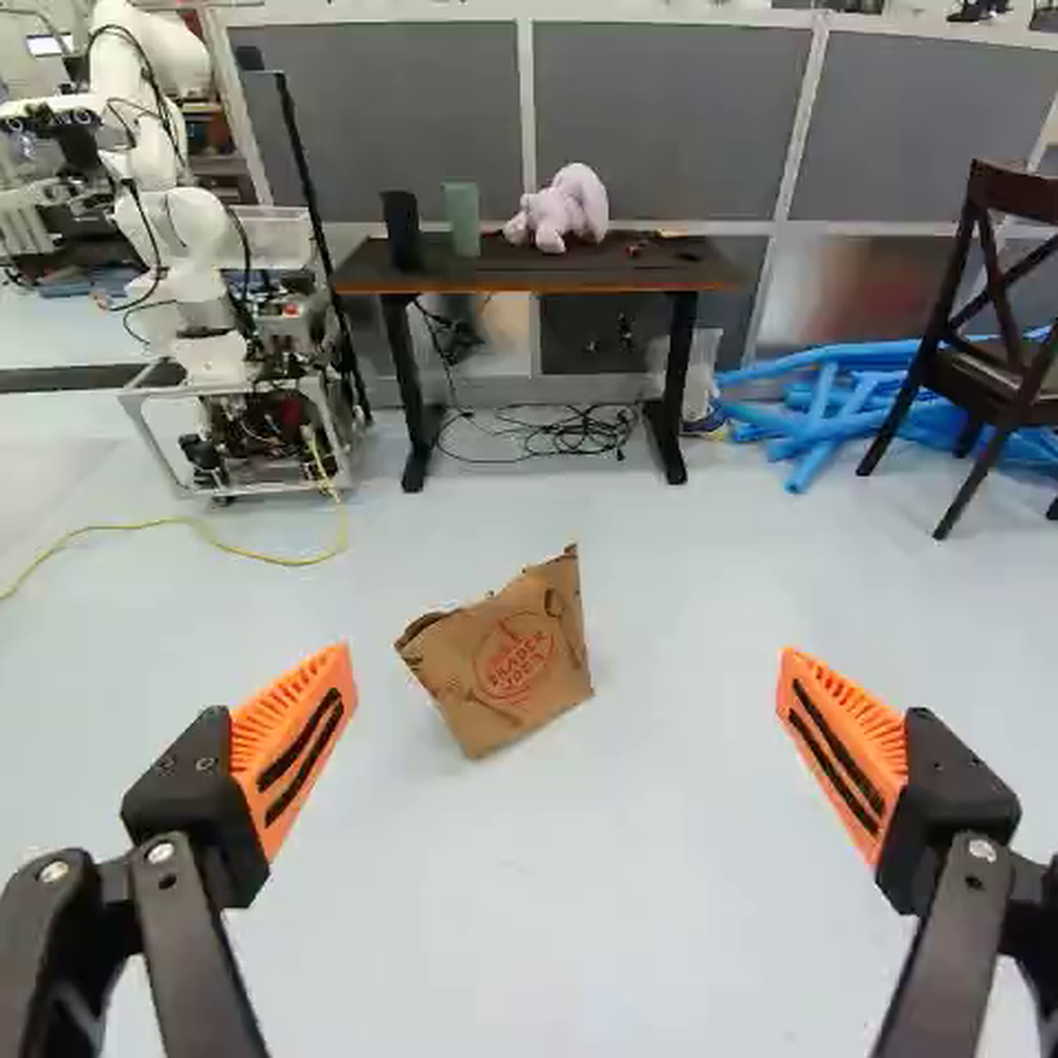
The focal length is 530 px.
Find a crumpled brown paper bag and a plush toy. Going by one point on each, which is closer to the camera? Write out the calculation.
Crumpled brown paper bag: pixel (508, 653), depth ~ 100.0 cm
Plush toy: pixel (563, 210), depth ~ 150.8 cm
Depths: 100.0 < 150.8
Closer: crumpled brown paper bag
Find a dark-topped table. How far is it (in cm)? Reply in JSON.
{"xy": [602, 274], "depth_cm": 138.8}
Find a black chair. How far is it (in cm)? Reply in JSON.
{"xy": [1015, 355], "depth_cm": 131.4}
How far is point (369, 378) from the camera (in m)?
2.096
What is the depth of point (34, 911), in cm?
9.2
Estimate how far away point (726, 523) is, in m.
1.608
